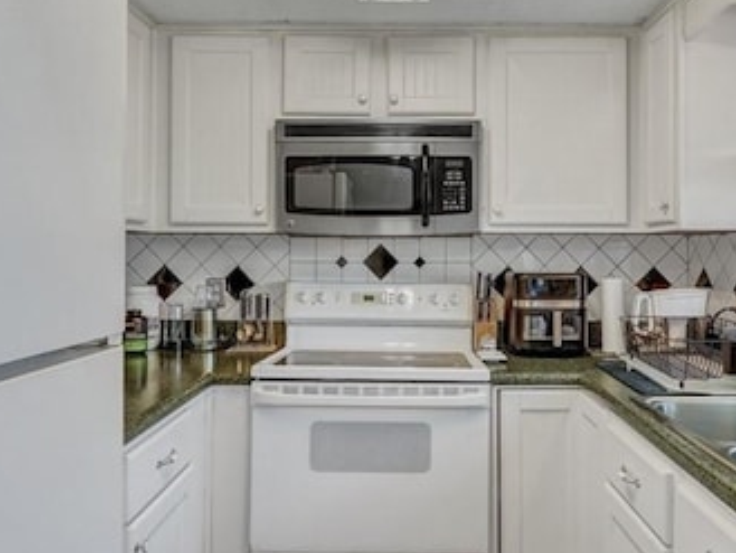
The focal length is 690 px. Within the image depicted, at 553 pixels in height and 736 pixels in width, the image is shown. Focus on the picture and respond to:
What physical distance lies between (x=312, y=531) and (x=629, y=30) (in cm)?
216

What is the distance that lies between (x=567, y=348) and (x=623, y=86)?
104cm

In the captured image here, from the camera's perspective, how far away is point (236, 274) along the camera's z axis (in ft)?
9.96

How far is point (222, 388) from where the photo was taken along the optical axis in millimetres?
2330

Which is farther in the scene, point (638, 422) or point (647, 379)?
point (647, 379)

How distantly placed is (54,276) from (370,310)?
6.89 feet

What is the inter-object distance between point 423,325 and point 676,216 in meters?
1.07

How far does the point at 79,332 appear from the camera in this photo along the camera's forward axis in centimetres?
86

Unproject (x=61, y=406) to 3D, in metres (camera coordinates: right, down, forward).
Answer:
(-0.35, 0.15, 0.82)

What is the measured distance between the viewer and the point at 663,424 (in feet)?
5.18

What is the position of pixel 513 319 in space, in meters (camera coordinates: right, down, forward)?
(0.57, 0.16, 2.65)

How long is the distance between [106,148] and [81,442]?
1.24ft

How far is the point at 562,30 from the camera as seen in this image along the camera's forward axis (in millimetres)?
2610

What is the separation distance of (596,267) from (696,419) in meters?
1.18

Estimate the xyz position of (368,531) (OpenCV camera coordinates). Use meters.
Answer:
(0.01, 0.81, 2.25)

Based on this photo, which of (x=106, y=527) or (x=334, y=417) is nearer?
(x=106, y=527)

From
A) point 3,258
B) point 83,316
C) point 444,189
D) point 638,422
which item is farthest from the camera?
point 444,189

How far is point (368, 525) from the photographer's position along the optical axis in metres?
2.25

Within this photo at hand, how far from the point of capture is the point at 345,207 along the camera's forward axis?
8.77ft

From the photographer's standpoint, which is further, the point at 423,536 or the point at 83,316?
the point at 423,536

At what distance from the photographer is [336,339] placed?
2.87 metres

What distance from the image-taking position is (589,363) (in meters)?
2.43

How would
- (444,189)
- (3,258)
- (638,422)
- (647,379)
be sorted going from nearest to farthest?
(3,258) → (638,422) → (647,379) → (444,189)
